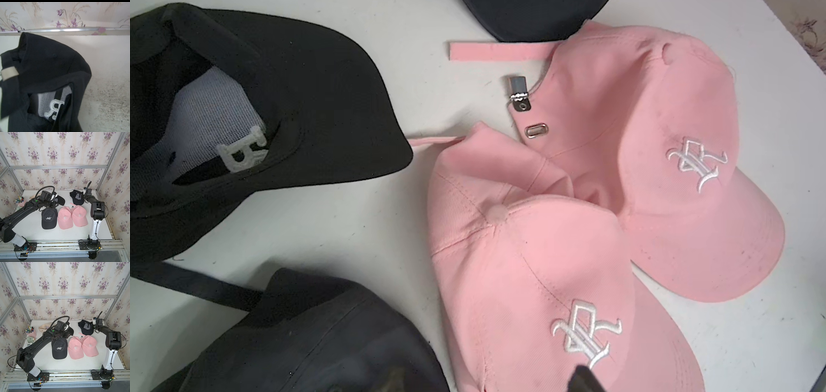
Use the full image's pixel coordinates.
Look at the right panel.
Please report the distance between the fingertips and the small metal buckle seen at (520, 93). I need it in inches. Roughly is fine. 12
